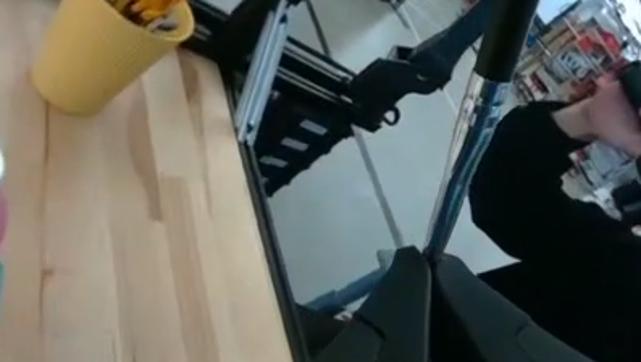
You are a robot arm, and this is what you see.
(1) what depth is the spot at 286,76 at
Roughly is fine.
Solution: about 65 centimeters
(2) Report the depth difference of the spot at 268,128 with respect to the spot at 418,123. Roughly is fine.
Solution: about -273 centimeters
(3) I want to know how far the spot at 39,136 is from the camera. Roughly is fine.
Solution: about 38 centimeters
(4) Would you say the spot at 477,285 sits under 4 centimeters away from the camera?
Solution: no
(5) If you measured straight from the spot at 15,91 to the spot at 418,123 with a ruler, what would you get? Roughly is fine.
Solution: about 318 centimeters
